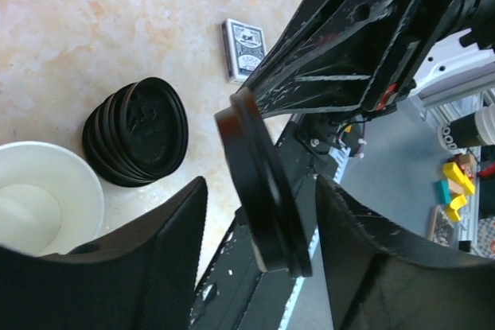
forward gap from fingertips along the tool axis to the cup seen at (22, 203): 0.064 metres.
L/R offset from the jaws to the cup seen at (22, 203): 0.204 metres left.
